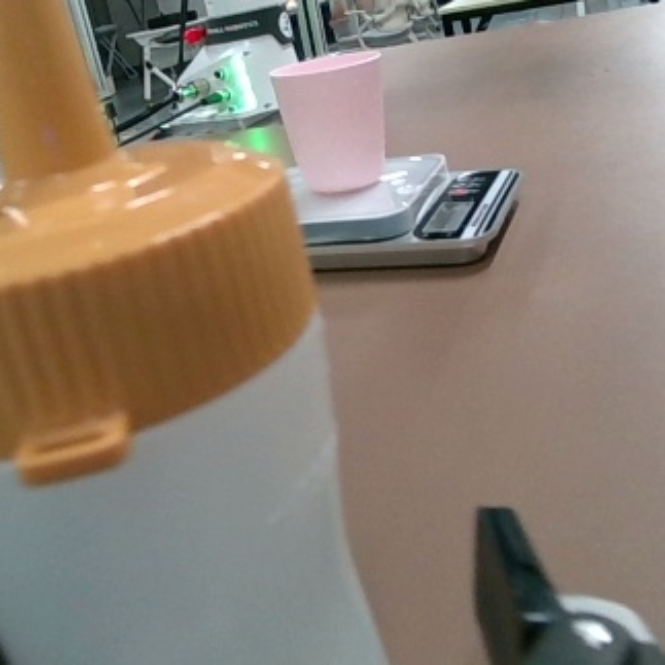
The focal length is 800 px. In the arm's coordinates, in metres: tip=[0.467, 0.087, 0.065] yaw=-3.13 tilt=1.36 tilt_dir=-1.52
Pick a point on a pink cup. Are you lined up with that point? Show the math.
Pink cup: pixel (330, 97)
Where the gripper would land if lowered vertically: below the picture
Gap right in the picture ≈ 0.022 m
Gap up in the picture ≈ 0.373 m
Picture right, in the arm's axes = (cos(yaw), sin(yaw)) = (cos(-3.13), sin(-3.13)) = (-1.000, -0.012)
Picture up, in the arm's axes = (-sin(yaw), cos(yaw)) = (0.012, -1.000)
Move = gap right × picture right + gap up × picture up = 0.022 × (-1.000, -0.012) + 0.373 × (0.012, -1.000) = (-0.018, -0.373) m
New position = tip + move = (0.467, 0.087) + (-0.018, -0.373) = (0.449, -0.286) m
Length of the move = √((-0.018)² + (-0.373)²) = 0.373 m
Lined up (within 0.02 m)? 0.373 ≥ 0.02, so no
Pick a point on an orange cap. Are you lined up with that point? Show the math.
Orange cap: pixel (60, 309)
Where the gripper would land if lowered vertically: below the picture
Gap right in the picture ≈ 0.002 m
Gap up in the picture ≈ -0.069 m, ignoring height (the point only appears above the landing spot because of the viewpoint)
Picture right, in the arm's axes = (cos(yaw), sin(yaw)) = (cos(-3.13), sin(-3.13)) = (-1.000, -0.012)
Picture up, in the arm's axes = (-sin(yaw), cos(yaw)) = (0.012, -1.000)
Move = gap right × picture right + gap up × picture up = 0.002 × (-1.000, -0.012) + (-0.069) × (0.012, -1.000) = (-0.003, 0.069) m
New position = tip + move = (0.467, 0.087) + (-0.003, 0.069) = (0.464, 0.156) m
Length of the move = √((-0.003)² + 0.069²) = 0.069 m
Lined up (within 0.02 m)? 0.069 ≥ 0.02, so no
